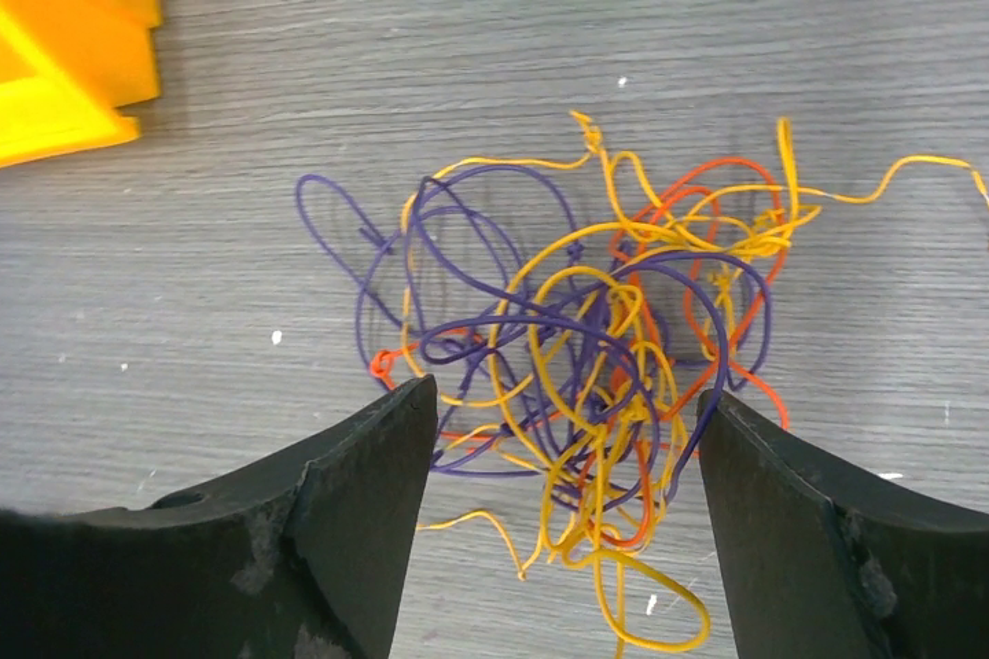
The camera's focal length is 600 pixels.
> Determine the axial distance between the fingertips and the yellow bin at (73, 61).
Around 12.3 cm to go.
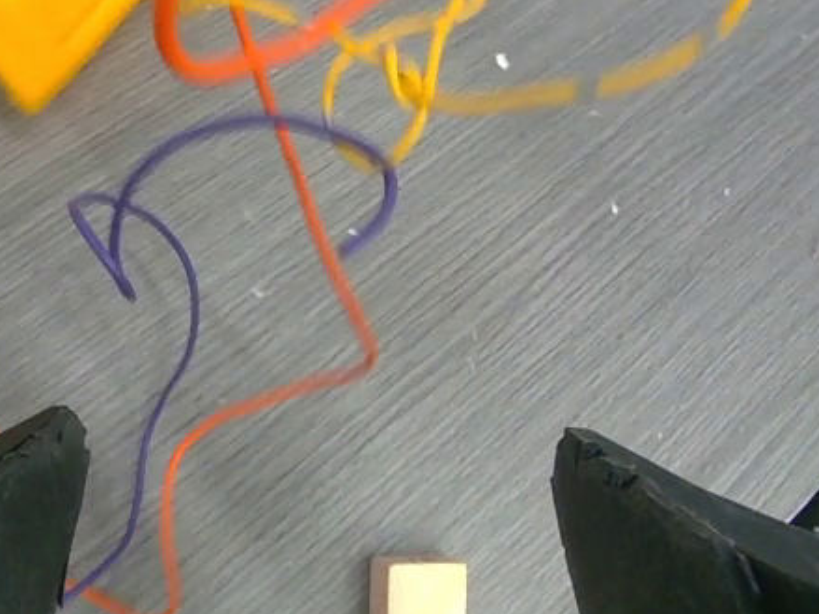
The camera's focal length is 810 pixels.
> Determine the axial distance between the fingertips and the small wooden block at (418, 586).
Around 1.0 cm to go.
